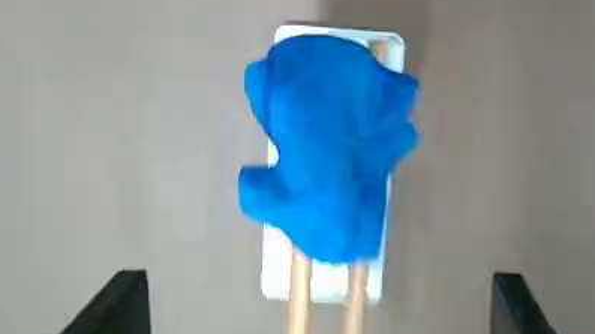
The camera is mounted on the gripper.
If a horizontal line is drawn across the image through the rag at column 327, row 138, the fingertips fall below it.
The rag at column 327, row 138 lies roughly 17.0 cm from the fingertips.
